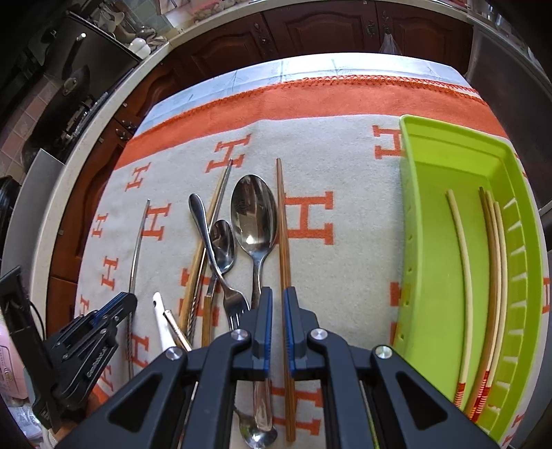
Compare the green tray at pixel 417,276 with the brown chopstick at pixel 284,242: which one is closer to the camera? Answer in a sentence.
The green tray is closest.

Where along the depth axis is the big spoon at pixel 254,218, counting from the camera? Answer in a sentence.
It's roughly 15.7 cm from the lens.

Please report the distance between the lens and pixel 307,97. Tell me briefly.
Looks like 21.0 cm.

Where along the depth axis is pixel 131,337, counting from the camera? Tell me briefly.
About 17.6 cm from the camera.

Compute the depth of pixel 326,308 in camera coordinates. Answer in a sentence.
The depth is 13.6 cm.

Give the depth of pixel 255,131 relative to the camera. Tell me briefly.
Maybe 20.9 cm.

what is distance between pixel 246,117 and pixel 362,69
Answer in a sentence.
I get 18.8 cm.

